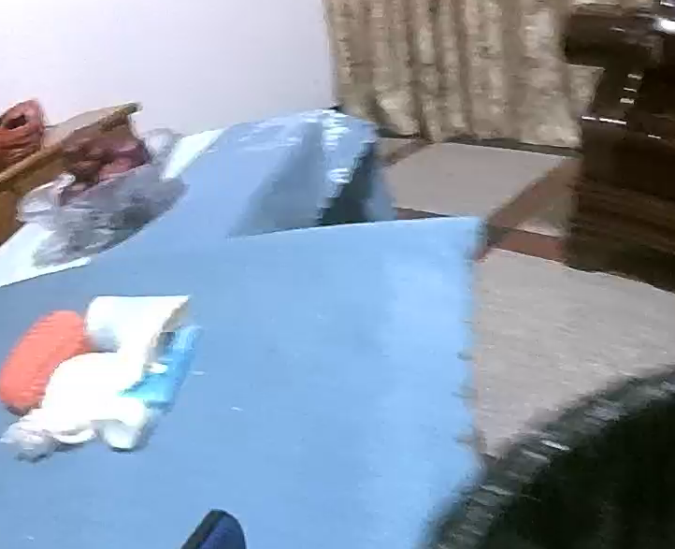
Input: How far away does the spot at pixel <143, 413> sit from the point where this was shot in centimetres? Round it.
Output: Around 38 cm.
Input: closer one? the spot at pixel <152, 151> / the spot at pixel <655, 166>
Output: The spot at pixel <152, 151> sits closer.
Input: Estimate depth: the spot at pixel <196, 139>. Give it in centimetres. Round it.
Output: I'd estimate 113 cm.
